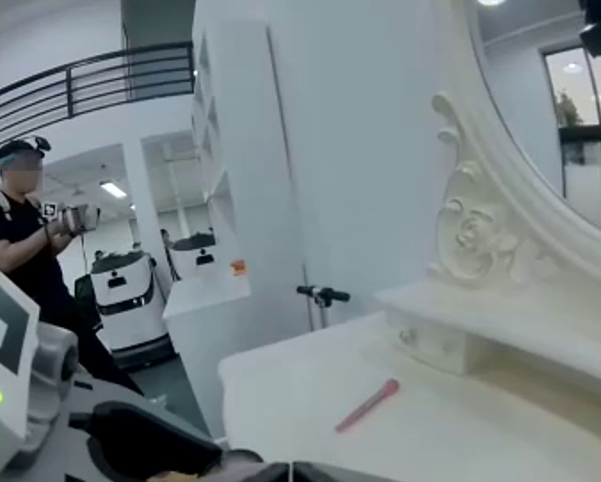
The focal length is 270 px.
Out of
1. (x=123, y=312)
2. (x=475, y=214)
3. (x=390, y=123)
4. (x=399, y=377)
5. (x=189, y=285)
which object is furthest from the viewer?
(x=123, y=312)

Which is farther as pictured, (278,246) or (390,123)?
(278,246)

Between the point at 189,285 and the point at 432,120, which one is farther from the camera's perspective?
the point at 189,285

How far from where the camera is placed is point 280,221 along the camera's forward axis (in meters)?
1.13

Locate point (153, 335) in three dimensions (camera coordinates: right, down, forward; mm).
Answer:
(-1391, 817, 2219)

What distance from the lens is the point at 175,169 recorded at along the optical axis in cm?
409.1

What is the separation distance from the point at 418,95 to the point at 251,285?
2.802 ft

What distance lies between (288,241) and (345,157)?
0.46 meters

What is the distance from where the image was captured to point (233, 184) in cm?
106.7

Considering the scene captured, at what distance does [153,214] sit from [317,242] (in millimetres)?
2733

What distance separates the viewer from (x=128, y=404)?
123mm

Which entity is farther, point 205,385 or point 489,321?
point 205,385

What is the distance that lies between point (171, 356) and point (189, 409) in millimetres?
935

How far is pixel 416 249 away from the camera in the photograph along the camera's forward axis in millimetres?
564

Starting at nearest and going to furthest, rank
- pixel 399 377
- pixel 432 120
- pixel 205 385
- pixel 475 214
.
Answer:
1. pixel 399 377
2. pixel 475 214
3. pixel 432 120
4. pixel 205 385

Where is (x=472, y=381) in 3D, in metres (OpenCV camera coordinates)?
(0.241, 0.177, 0.298)

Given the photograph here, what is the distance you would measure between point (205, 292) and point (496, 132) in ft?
4.13

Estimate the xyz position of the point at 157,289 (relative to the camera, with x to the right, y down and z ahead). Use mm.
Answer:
(-1437, 419, 2489)

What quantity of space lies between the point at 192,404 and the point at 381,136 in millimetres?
1816

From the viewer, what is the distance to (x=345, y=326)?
561mm

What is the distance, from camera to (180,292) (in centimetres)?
138.0

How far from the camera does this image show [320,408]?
29.4 centimetres

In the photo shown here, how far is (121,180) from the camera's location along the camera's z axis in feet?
11.85
